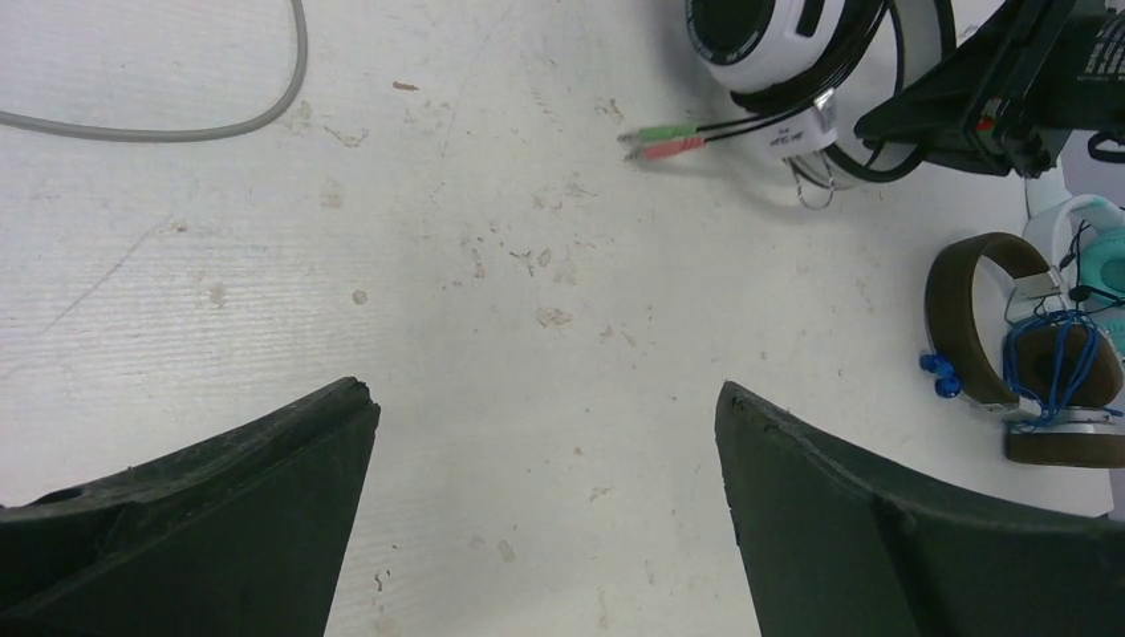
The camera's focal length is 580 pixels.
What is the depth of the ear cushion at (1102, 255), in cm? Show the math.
Physical span ≈ 5.7 cm
Opposite edges: (1102, 234), (1102, 288)
Span in the image = 288 − 234 = 54 px
Depth = focal length × physical span / span in the image = 580 × 5.7 / 54 = 61.2 cm
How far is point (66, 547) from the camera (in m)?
0.058
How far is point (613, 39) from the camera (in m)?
0.352
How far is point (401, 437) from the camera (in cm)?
27.1
